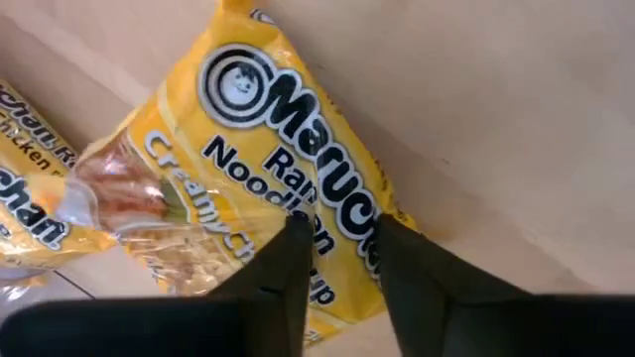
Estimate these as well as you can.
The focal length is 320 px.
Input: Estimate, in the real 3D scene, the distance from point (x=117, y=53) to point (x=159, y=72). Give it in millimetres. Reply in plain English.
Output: Taking depth into account, point (x=117, y=53) and point (x=159, y=72) are 19 millimetres apart.
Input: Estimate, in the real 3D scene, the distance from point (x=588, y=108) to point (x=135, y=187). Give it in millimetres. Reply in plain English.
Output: Taking depth into account, point (x=588, y=108) and point (x=135, y=187) are 144 millimetres apart.
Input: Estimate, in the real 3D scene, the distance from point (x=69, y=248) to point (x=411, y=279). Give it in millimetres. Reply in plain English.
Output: Taking depth into account, point (x=69, y=248) and point (x=411, y=279) are 156 millimetres apart.
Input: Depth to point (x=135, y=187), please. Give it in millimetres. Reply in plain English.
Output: The picture puts point (x=135, y=187) at a depth of 108 millimetres.
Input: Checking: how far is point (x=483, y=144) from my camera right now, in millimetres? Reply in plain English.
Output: The estimated depth of point (x=483, y=144) from the camera is 106 millimetres.
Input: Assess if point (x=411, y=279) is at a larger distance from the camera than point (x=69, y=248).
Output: Nope.
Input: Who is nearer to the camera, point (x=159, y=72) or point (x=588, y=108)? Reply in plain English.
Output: Looking at point (x=159, y=72) and point (x=588, y=108), what sits nearer the lens is point (x=588, y=108).
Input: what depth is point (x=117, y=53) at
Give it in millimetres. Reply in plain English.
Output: The estimated depth of point (x=117, y=53) from the camera is 126 millimetres.
